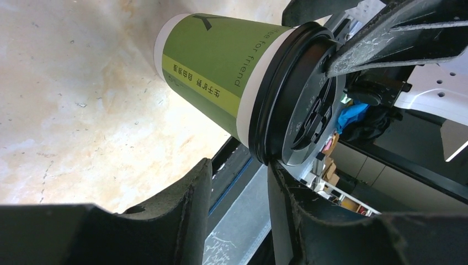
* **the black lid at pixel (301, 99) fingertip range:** 6cm
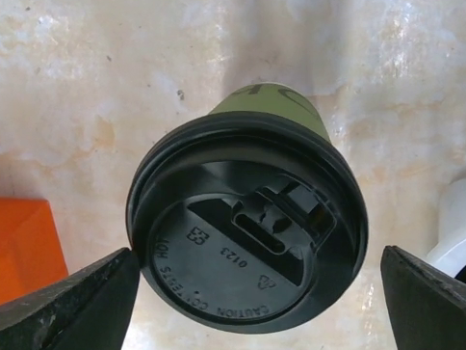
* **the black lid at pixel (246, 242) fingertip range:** 2cm
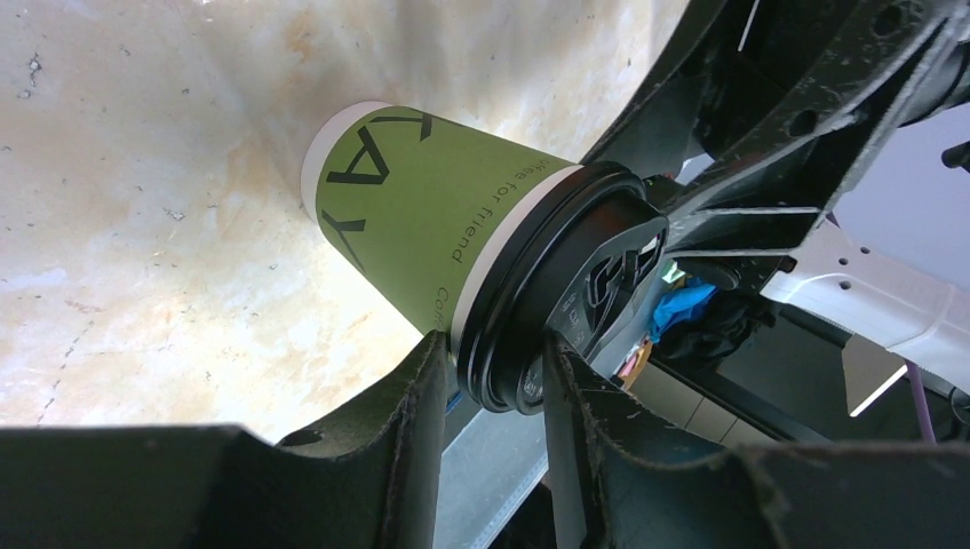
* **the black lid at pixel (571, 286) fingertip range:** 3cm
